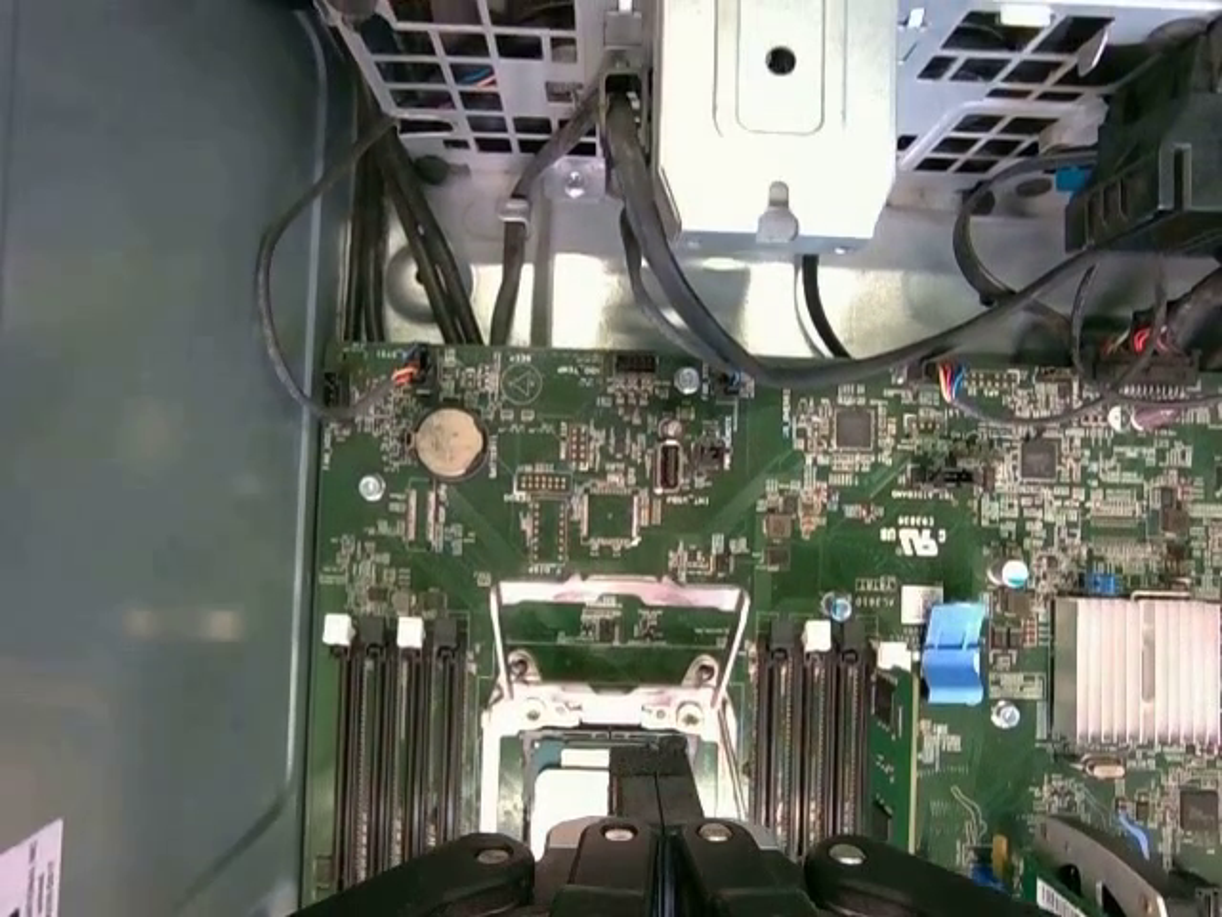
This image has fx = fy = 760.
Q1. The blue connector at column 953, row 648 and the cpu cover at column 621, row 595: distance (centimeters)? Return JSON.
A1. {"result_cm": 10.1}

Q2. Grasp planning: width of the blue connector at column 953, row 648 (centimeters)? Return JSON.
A2. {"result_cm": 1.8}

Q3. Tell me how long the blue connector at column 953, row 648 is, end to end. Report lengths in centimeters. Return JSON.
A3. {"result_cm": 3.0}

Q4. What's the camera's distance to the cpu cover at column 621, row 595 (centimeters)? Return JSON.
A4. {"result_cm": 22.9}

Q5. How far into the scene is the finned heatsink at column 1137, row 669, counting from the camera (centimeters)? Return JSON.
A5. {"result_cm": 22.2}

